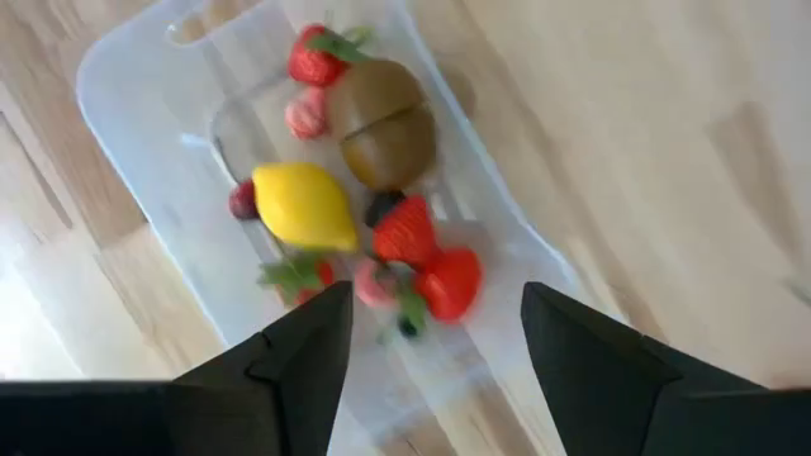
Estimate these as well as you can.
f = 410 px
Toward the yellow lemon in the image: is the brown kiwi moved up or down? down
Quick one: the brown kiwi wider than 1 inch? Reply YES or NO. YES.
